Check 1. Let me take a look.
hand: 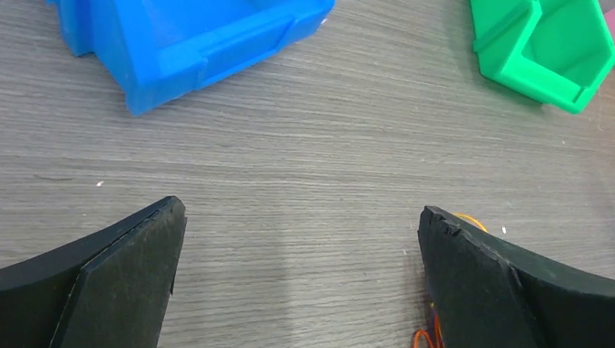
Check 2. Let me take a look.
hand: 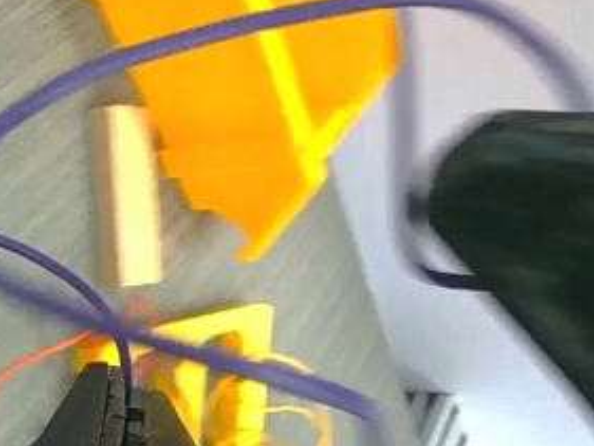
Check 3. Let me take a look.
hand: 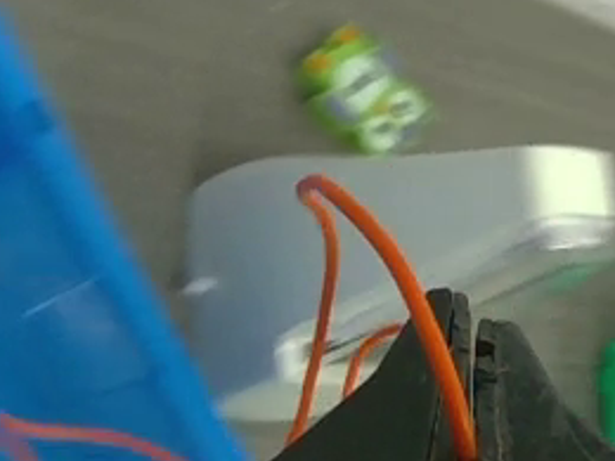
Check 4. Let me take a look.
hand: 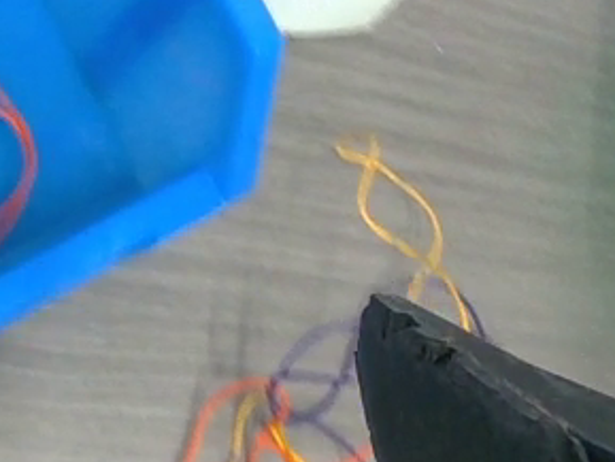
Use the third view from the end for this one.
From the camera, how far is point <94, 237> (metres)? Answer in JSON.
{"value_m": 0.375}
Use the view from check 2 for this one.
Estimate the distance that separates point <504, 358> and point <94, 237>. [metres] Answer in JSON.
{"value_m": 0.396}
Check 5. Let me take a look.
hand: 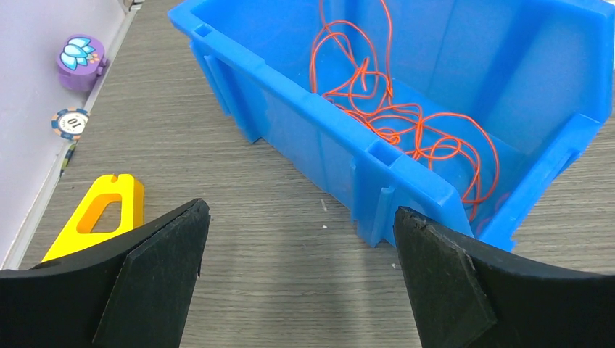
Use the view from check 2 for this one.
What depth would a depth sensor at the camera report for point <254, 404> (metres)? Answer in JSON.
{"value_m": 0.445}
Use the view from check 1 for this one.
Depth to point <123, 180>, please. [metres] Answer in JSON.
{"value_m": 0.224}
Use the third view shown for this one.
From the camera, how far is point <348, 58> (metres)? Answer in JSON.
{"value_m": 0.523}
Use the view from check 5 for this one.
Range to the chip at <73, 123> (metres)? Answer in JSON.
{"value_m": 0.331}
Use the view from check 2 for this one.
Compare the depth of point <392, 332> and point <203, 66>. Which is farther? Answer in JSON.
{"value": "point <392, 332>"}
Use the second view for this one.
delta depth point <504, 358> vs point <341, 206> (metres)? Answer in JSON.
{"value_m": 0.110}
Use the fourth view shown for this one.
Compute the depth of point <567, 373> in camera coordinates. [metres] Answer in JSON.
{"value_m": 0.443}
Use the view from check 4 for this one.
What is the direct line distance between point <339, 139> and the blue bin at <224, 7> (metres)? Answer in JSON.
{"value_m": 0.152}
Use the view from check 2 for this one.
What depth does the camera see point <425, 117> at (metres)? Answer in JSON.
{"value_m": 0.593}
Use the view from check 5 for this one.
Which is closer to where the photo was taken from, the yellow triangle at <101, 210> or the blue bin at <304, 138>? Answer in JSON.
{"value": "blue bin"}
